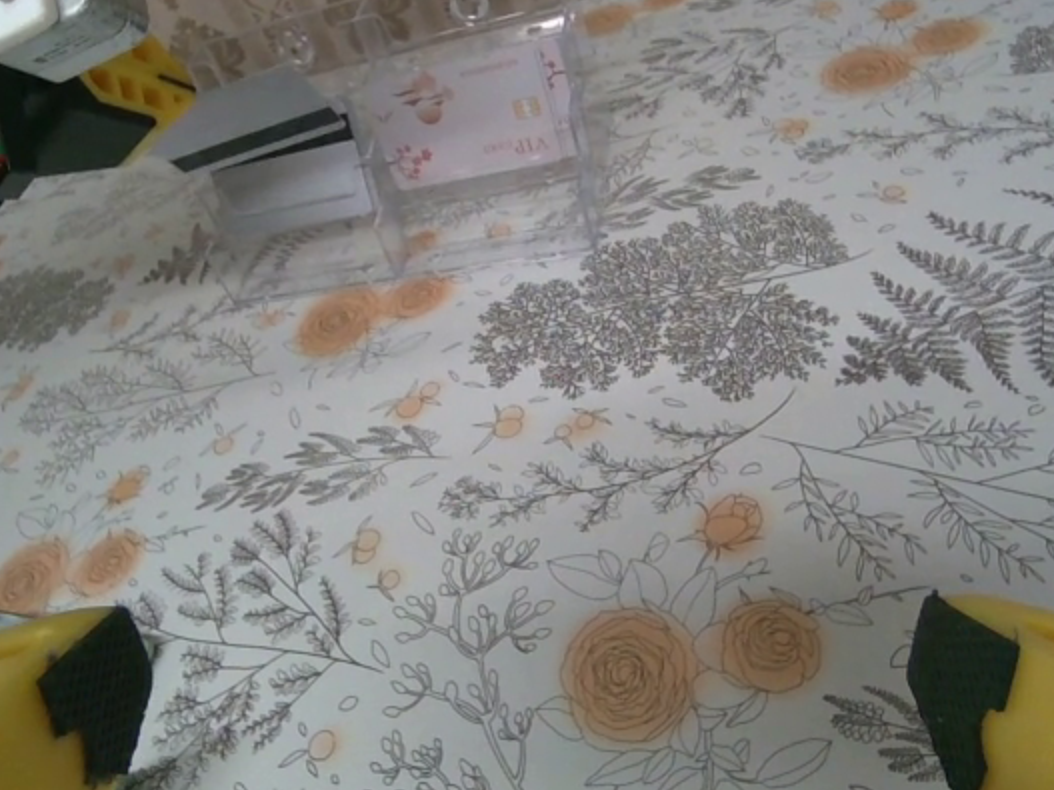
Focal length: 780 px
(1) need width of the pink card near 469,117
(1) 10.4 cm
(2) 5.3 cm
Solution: 2
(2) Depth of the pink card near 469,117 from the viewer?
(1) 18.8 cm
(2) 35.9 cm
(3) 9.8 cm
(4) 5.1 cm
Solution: 2
